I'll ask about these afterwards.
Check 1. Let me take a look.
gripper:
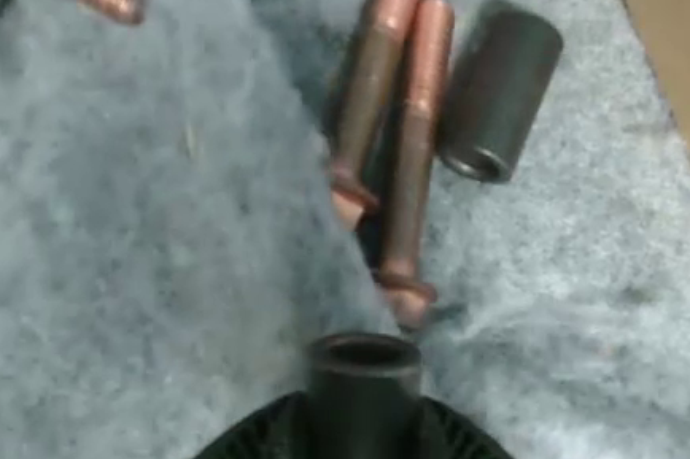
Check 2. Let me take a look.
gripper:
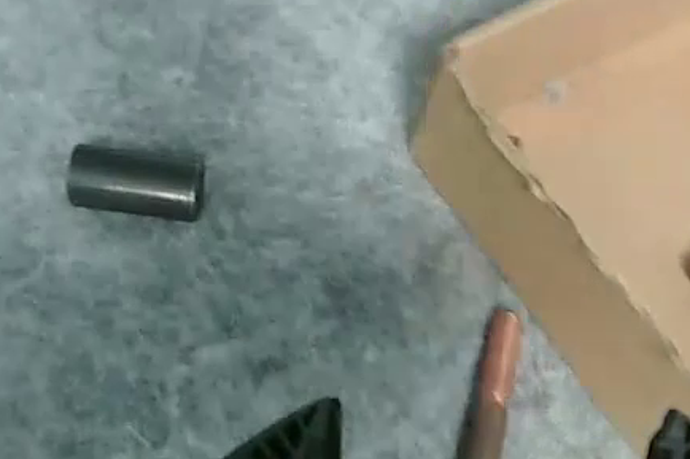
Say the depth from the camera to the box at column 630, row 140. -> approx. 0.269 metres
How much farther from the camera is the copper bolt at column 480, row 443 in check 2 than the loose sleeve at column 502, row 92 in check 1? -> 0.049 metres
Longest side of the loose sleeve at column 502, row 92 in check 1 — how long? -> approx. 0.039 metres
